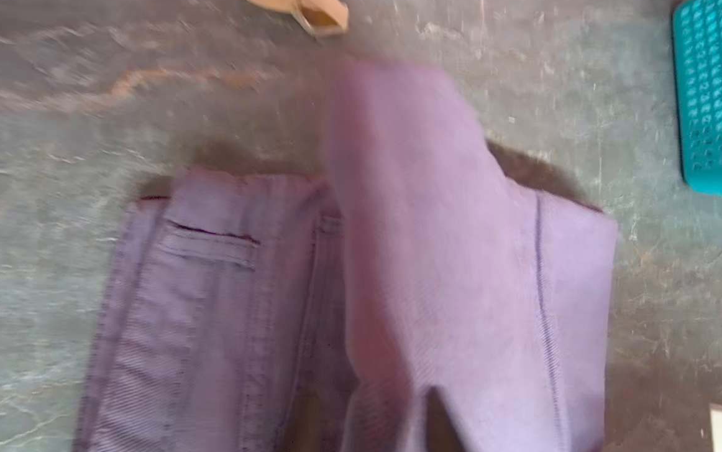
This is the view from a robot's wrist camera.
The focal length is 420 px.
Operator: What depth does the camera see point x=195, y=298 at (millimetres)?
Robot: 247
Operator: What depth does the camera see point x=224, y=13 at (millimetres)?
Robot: 263
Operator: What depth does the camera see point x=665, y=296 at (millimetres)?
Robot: 406
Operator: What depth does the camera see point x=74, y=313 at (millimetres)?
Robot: 230
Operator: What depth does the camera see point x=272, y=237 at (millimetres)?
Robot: 258
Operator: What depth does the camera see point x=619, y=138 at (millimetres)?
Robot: 398
